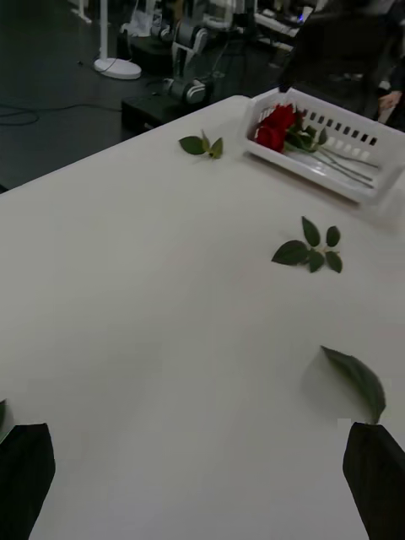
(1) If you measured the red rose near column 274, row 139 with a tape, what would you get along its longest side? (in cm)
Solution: 6.6 centimeters
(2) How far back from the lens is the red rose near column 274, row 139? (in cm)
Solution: 76.9 centimeters
